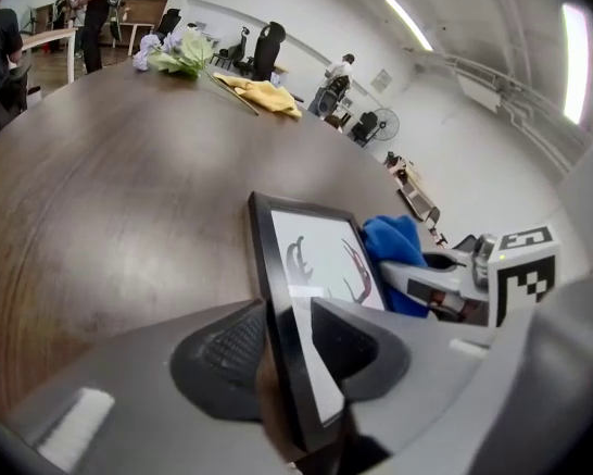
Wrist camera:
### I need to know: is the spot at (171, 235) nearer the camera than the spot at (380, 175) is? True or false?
true

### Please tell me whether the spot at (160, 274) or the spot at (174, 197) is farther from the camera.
It's the spot at (174, 197).

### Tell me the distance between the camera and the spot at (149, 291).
About 74 millimetres.

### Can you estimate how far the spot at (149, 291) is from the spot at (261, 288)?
That's roughly 74 millimetres.

